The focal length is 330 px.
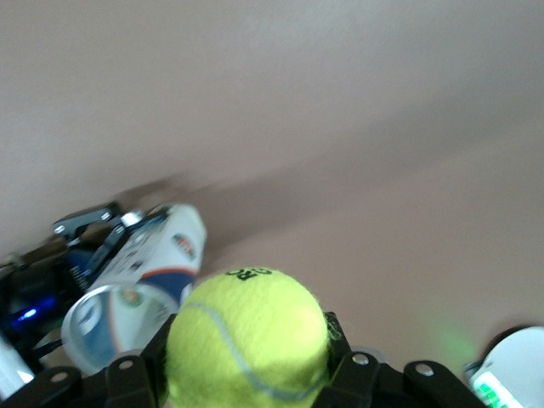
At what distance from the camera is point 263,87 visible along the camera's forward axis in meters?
0.38

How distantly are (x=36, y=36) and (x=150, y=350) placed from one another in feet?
1.18

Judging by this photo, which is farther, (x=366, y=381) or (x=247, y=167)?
(x=247, y=167)

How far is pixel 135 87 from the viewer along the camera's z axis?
35.5cm

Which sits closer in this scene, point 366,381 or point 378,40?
point 366,381

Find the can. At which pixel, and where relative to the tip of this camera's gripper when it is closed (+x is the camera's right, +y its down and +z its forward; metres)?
(132,285), offset (-0.086, -0.005, 0.060)

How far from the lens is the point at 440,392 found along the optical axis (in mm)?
93

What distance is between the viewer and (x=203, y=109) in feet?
1.22

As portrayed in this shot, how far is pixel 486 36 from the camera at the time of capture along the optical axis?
1.294 feet

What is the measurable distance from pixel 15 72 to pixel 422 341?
65.7 cm

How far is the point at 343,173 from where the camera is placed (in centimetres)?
42.4

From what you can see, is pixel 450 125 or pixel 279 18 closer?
pixel 279 18

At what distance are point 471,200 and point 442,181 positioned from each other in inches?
2.32

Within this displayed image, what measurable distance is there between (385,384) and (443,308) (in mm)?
492

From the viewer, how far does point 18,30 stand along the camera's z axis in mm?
324

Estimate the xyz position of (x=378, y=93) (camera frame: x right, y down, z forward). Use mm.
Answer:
(127, -135, 397)

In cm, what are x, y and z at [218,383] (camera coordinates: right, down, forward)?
(-1.9, 6.0, 11.0)

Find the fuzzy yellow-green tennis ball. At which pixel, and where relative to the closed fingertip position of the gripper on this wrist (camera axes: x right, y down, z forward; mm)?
(248,338), offset (2, -14, -52)

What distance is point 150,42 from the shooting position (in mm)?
344
